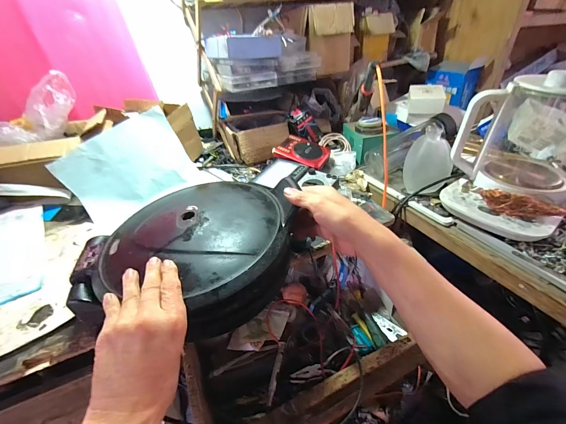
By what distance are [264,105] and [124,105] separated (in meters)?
0.419

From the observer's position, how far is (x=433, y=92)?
0.739m

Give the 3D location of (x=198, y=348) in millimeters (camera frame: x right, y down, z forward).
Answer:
(-156, 252, 519)

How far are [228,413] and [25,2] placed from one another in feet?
3.039

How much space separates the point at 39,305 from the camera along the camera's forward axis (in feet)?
1.476

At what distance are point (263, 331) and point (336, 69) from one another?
694 millimetres

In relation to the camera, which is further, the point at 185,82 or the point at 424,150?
the point at 185,82

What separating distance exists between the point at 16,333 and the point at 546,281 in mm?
763

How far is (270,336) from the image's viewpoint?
0.504 m

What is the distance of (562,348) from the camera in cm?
59.0

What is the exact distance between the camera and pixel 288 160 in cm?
65.0

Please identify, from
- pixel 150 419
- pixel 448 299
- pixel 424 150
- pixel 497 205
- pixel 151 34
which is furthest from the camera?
pixel 151 34

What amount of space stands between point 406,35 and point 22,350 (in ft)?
3.780

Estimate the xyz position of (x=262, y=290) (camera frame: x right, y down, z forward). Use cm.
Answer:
(-2.5, 9.9, 35.4)

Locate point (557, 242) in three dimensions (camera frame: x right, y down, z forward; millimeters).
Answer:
(411, 46, 421)

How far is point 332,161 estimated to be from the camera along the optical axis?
2.275 feet

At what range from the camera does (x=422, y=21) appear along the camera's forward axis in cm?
85.7

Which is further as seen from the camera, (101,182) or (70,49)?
(70,49)

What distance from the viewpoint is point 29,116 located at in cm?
66.1

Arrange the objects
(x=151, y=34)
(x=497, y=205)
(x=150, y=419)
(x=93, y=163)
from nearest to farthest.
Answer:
(x=150, y=419), (x=497, y=205), (x=93, y=163), (x=151, y=34)

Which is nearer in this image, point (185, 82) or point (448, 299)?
point (448, 299)

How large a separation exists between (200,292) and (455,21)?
3.585 ft

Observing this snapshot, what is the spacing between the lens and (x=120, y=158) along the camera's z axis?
611 mm
